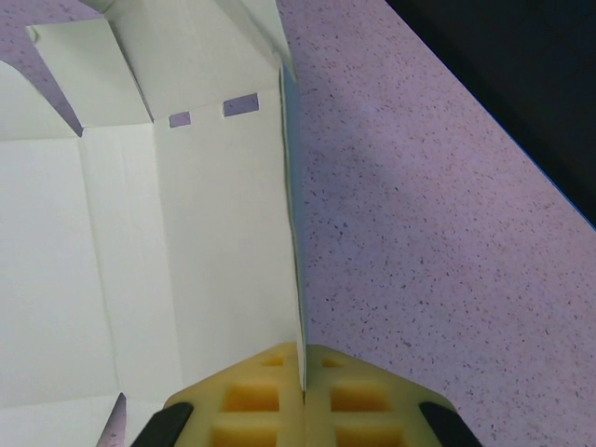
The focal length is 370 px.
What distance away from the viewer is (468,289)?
0.332 m

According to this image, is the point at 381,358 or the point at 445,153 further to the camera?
the point at 445,153

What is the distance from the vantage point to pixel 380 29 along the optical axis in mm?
415

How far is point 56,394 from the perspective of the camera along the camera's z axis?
8.01 inches

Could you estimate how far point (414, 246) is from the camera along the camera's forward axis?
1.077 ft

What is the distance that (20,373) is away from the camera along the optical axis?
198 millimetres

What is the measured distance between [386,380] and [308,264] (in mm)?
217

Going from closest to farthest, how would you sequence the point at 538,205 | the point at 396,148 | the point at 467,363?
1. the point at 467,363
2. the point at 396,148
3. the point at 538,205

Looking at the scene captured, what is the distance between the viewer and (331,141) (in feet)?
1.107

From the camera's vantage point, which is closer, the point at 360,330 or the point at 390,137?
the point at 360,330

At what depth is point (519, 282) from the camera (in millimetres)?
354

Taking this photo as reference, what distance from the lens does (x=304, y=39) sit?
370mm

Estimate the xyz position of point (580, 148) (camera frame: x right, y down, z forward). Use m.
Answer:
(0.315, -0.088, 0.404)

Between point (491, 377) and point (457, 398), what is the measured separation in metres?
0.041

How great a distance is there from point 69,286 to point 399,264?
0.244 metres

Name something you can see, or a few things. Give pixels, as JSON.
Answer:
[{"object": "paper box", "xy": [214, 242]}]

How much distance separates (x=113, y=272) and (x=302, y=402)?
0.157m

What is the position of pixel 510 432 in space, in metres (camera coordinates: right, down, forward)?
(0.174, 0.169, 0.297)
